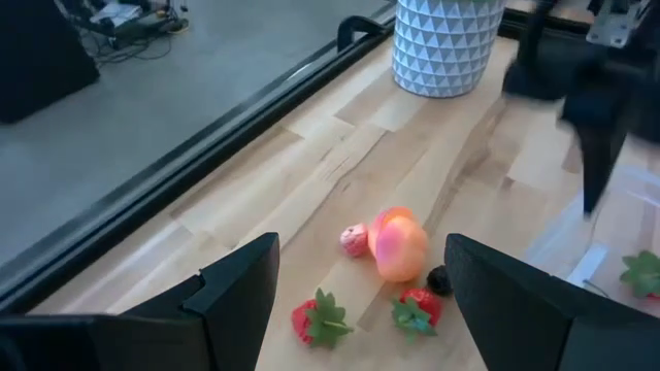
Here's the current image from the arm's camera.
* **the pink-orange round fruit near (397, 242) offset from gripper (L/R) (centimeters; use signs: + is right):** 4.3
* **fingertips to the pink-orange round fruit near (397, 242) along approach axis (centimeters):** 15.0
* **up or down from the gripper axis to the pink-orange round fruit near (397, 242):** down
